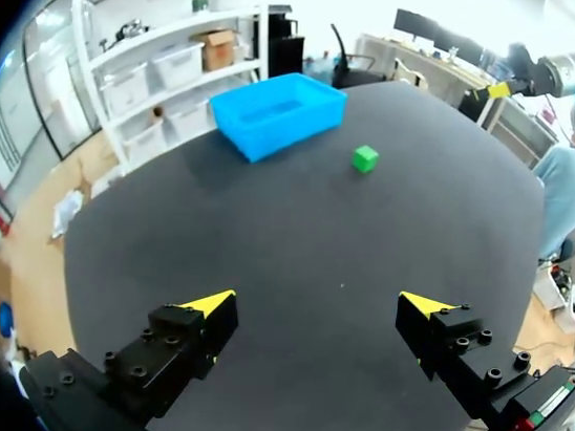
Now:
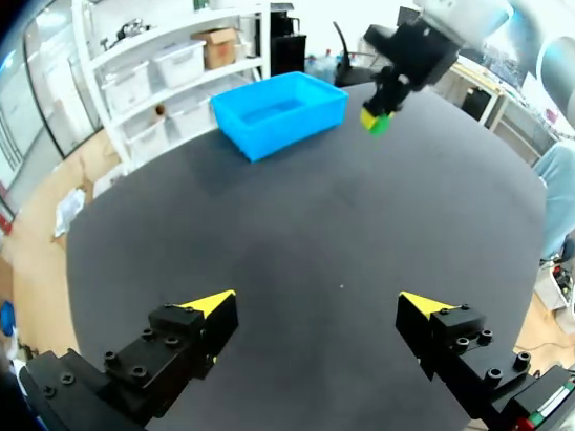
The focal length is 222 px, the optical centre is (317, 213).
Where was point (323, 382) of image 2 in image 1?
[324, 382]
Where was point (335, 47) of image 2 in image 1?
[332, 49]
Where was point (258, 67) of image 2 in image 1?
[256, 69]
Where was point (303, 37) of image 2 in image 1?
[301, 39]
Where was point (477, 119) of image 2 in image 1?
[475, 120]
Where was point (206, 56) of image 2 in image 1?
[204, 57]
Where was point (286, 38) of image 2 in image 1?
[285, 40]
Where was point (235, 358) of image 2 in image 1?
[235, 358]
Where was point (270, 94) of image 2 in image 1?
[268, 95]
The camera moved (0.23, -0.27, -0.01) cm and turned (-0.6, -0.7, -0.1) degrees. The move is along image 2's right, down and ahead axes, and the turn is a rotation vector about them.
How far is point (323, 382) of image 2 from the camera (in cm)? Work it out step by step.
In image 1: (324, 382)
Lens distortion: too large to triangulate
Depth by eye ≈ 18.3 cm
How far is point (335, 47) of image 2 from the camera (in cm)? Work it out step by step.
In image 1: (332, 49)
Lens distortion: too large to triangulate
Depth by eye ≈ 189.7 cm
